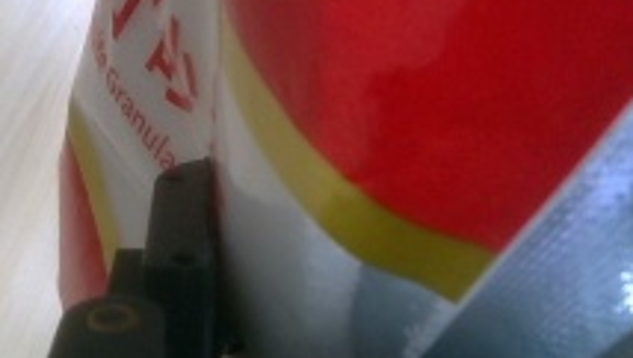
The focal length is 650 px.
Please report the distance between the lens and the surface at 4,312. Round it. -> About 34 cm.
does the surface at 598,63 exceed 10 cm in distance from the camera -> Nope.
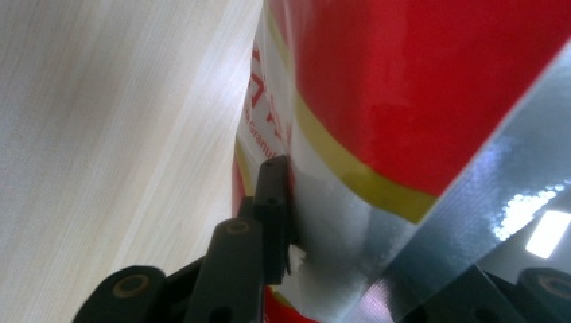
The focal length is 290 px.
Please report the distance between the lens and the surface at 85,265. Round it. -> About 23 cm.
does the surface at 113,76 exceed 30 cm in distance from the camera -> Nope.
